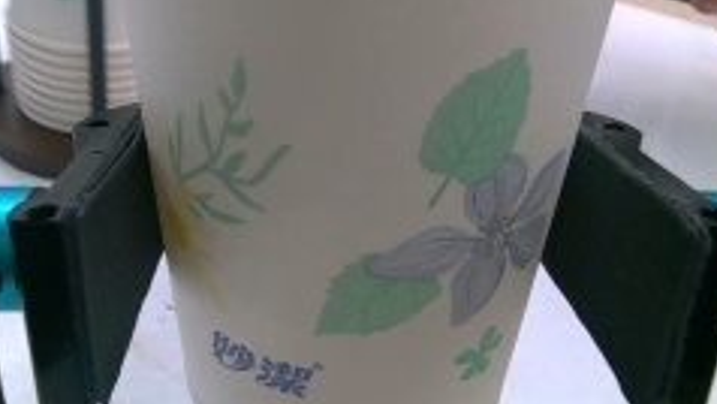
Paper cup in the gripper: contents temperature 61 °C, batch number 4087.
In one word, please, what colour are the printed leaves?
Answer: Green
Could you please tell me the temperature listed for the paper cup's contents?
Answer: The listed contents temperature is 61 °C.
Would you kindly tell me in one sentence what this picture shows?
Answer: The picture shows a close-up of a floral-patterned white paper cup held between two black gripper jaws.
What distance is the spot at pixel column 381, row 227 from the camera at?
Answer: 6.5 cm
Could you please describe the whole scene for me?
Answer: A white paper cup printed with leaves, flowers and blue Chinese characters is held between two black gripper jaws. Behind it is a bright white surface, and at the upper left there is a white ribbed stack on a dark base with a dark upright post.
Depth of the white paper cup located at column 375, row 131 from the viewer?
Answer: 6.0 cm
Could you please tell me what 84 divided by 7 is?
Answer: 84 divided by 7 is 12.
